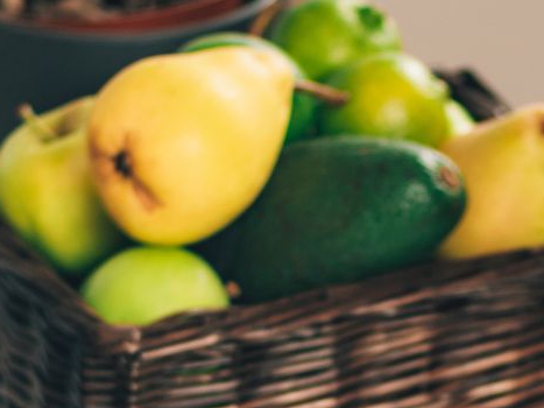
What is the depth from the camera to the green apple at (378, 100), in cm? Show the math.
Edges: (320, 121), (450, 121)
Actual span parallel to the image plane ~ 5.2 cm
Span in pixels = 450 - 320 = 130 px
Focal length ~ 4770 px
Distance from the camera = focal length * actual span / span in pixels = 4770 * 5.2 / 130 = 190.8 cm
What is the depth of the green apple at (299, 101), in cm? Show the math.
Edges: (199, 37), (313, 135)
Actual span parallel to the image plane ~ 6.1 cm
Span in pixels = sqrt((313 - 199)**2 + (135 - 37)**2) = 150 px
Distance from the camera = focal length * actual span / span in pixels = 4770 * 6.1 / 150 = 194.0 cm
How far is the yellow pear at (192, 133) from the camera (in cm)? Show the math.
Edges: (87, 145), (283, 145)
Actual span parallel to the image plane ~ 7.6 cm
Span in pixels = 283 - 87 = 196 px
Distance from the camera = focal length * actual span / span in pixels = 4770 * 7.6 / 196 = 185.0 cm
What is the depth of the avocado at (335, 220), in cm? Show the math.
Edges: (203, 245), (465, 186)
Actual span parallel to the image plane ~ 10.5 cm
Span in pixels = sqrt((465 - 203)**2 + (245 - 186)**2) = 269 px
Distance from the camera = focal length * actual span / span in pixels = 4770 * 10.5 / 269 = 186.2 cm
